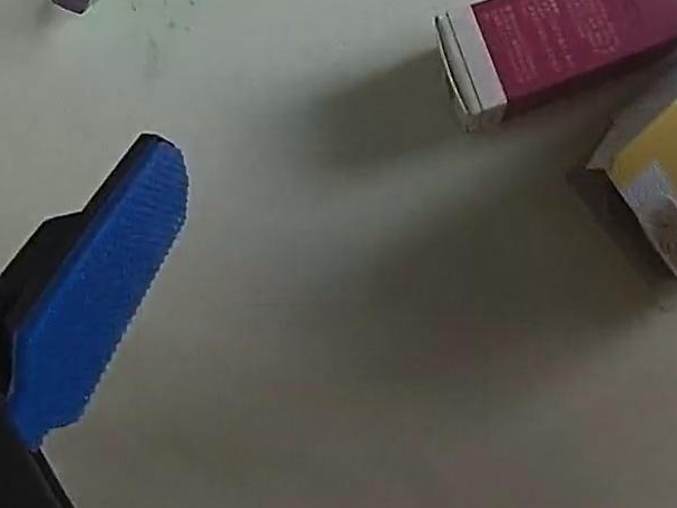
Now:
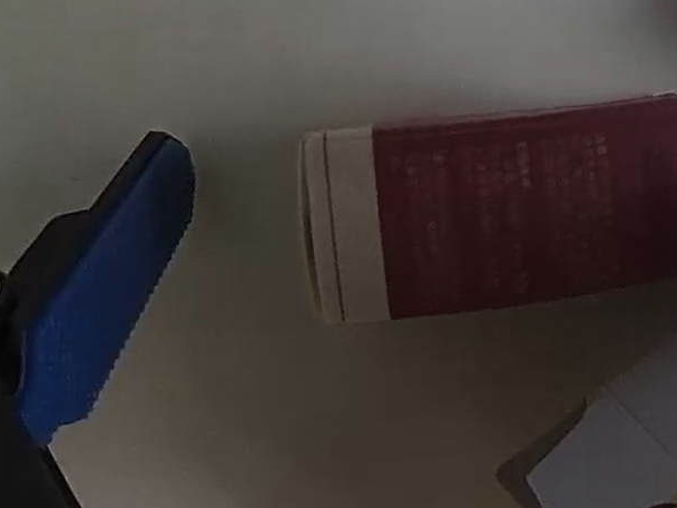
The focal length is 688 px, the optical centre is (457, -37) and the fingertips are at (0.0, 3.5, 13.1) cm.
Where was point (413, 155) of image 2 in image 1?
[494, 10]
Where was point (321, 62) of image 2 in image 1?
[418, 7]
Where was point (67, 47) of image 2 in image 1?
[251, 38]
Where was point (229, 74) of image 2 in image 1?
[360, 29]
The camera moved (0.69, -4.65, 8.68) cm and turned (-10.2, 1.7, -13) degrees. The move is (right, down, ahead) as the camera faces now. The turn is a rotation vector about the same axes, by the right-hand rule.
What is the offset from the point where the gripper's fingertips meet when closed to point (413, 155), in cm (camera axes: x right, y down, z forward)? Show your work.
Same point in image 1: (494, 10)
Lens distortion: small
With the camera's turn undone = (494, 10) rotated by (10.2, -1.7, 13) degrees = (476, -107)
Disparity in y = -107 − 155 = -262 px
Pixels from centre = -107 − (-37) = -70 px
Depth = (focal length × move down − pixels from centre × move ahead) ÷ disparity = (688 × (-4.65) − (-70) × 8.68) ÷ (-262) = (-3199.2 − (-607.6)) ÷ (-262) = -2591.6 ÷ (-262) = 9.9 cm
Right of the camera = (x − centre x) × depth ÷ focal length = (413 − 457) × 9.9 ÷ 688 = -0.6 cm
Down from the camera = (y − centre y) × depth ÷ focal length = (155 − (-37)) × 9.9 ÷ 688 = 2.8 cm
Offset = (right, down, depth) − fingertips = (-0.6, 2.8, 9.9) − (0.0, 3.5, 13.1) = (-0.6, -0.7, -3.2) cm
Between the fingers? maybe
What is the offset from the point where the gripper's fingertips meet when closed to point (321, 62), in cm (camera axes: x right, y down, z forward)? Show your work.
Same point in image 1: (418, 7)
Lens distortion: small
With the camera's turn undone = (418, 7) rotated by (10.2, -1.7, 13) degrees = (402, -127)
Disparity in y = -127 − 62 = -189 px
Pixels from centre = -127 − (-37) = -90 px
Depth = (focal length × move down − pixels from centre × move ahead) ÷ disparity = (688 × (-4.65) − (-90) × 8.68) ÷ (-189) = (-3199.2 − (-781.2)) ÷ (-189) = -2418 ÷ (-189) = 12.8 cm
Right of the camera = (x − centre x) × depth ÷ focal length = (321 − 457) × 12.8 ÷ 688 = -2.5 cm
Down from the camera = (y − centre y) × depth ÷ focal length = (62 − (-37)) × 12.8 ÷ 688 = 1.8 cm
Offset = (right, down, depth) − fingertips = (-2.5, 1.8, 12.8) − (0.0, 3.5, 13.1) = (-2.5, -1.7, -0.3) cm
Between the fingers? maybe
